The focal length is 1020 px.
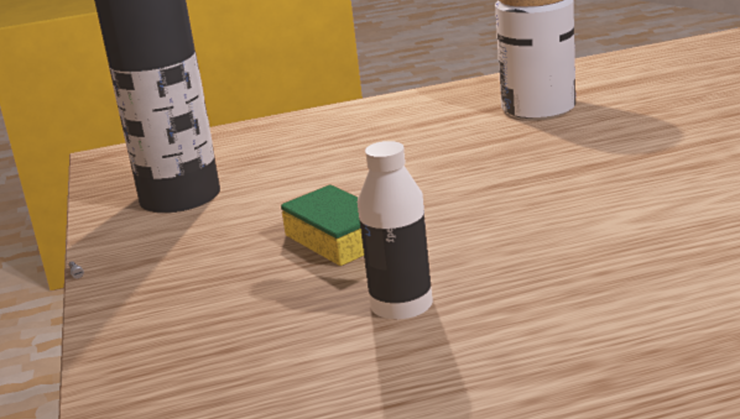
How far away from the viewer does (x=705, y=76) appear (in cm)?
125.5

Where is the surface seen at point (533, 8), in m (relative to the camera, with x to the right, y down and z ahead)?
(0.182, -0.224, 1.122)

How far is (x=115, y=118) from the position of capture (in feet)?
7.721

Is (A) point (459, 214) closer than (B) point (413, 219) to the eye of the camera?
No

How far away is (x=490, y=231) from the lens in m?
0.945

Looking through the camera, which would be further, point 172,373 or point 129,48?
point 129,48

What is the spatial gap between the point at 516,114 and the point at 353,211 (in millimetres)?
332

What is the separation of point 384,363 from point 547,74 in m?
0.505

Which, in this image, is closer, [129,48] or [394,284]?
[394,284]

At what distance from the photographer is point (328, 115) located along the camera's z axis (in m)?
1.272

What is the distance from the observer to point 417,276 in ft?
2.670

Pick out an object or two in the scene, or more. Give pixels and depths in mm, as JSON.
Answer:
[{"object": "bottle", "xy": [154, 67], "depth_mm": 991}, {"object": "jar", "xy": [536, 47], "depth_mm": 1138}, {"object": "sponge", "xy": [326, 224], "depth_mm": 917}]

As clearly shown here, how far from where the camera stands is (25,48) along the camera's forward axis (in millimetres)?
2240

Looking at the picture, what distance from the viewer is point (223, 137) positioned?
4.070 feet

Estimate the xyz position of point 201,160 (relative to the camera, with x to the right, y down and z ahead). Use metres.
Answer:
(-0.175, -0.051, 1.052)

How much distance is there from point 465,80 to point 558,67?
20.3cm

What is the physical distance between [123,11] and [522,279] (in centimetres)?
45.4

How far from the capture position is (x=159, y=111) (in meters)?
1.010
